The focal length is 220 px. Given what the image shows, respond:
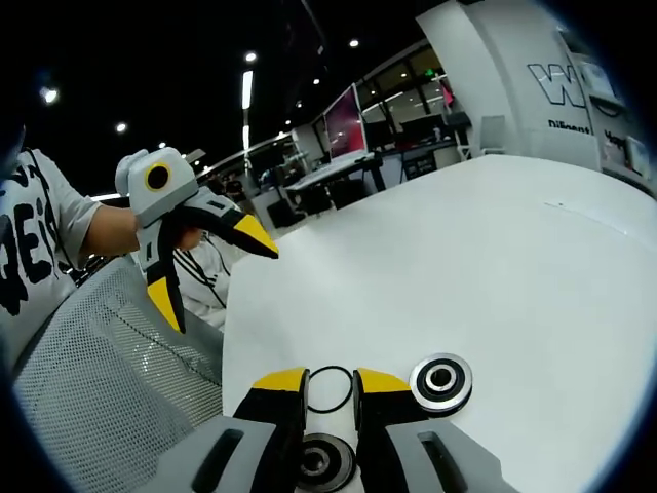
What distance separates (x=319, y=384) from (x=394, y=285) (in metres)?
0.134

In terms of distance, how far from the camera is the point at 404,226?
1.166 ft

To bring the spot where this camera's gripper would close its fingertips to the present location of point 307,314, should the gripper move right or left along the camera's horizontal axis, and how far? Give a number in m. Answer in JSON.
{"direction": "left", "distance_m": 0.030}

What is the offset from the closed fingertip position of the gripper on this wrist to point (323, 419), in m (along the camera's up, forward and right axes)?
(-0.051, 0.000, -0.009)

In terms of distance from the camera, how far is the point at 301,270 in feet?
1.130

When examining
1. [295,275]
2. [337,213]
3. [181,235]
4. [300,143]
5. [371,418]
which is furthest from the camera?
[300,143]

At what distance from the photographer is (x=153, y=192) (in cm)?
15.3

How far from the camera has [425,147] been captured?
1.712 meters

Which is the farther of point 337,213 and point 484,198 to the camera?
point 337,213

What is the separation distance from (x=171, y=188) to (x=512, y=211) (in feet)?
1.590

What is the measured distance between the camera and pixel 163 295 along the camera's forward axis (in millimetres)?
124

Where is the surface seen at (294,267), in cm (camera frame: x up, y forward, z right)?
(-1.0, 36.3, -6.1)

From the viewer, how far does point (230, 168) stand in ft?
13.556

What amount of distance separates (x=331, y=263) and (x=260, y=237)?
0.566 ft

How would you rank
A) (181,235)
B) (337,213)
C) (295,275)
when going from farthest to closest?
(337,213)
(295,275)
(181,235)

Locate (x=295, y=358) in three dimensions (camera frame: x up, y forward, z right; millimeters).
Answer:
(-91, 188, -33)

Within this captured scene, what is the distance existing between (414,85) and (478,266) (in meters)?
3.723

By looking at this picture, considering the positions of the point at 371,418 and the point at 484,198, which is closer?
the point at 371,418

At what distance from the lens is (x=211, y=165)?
412.9cm

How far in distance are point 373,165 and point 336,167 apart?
12.9 cm

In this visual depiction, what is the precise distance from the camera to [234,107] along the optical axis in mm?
2617

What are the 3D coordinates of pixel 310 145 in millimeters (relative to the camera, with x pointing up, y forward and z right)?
(2623, 4399, -453)

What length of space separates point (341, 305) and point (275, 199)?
3354 mm

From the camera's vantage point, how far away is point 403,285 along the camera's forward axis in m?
0.228

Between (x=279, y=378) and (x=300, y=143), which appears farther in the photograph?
(x=300, y=143)

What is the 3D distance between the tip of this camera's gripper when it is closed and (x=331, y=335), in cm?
7.6

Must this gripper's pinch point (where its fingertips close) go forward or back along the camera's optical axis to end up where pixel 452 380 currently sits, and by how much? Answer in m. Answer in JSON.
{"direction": "back", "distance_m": 0.025}
